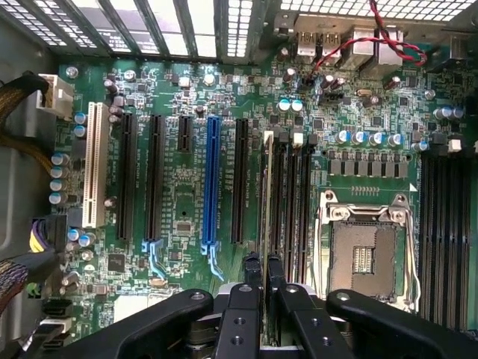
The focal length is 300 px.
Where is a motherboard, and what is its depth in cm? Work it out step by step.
Pixel: (193, 167)
Opposite edges: (50, 199), (420, 196)
Size in the image = √((420 − 50)² + (199 − 196)²) = 370 px
Physical size ≈ 27.1 cm
Depth = focal length × physical size / size in the image = 300 × 27.1 / 370 = 22.0 cm
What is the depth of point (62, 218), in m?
0.21
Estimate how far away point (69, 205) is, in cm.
21.2
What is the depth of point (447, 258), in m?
0.22
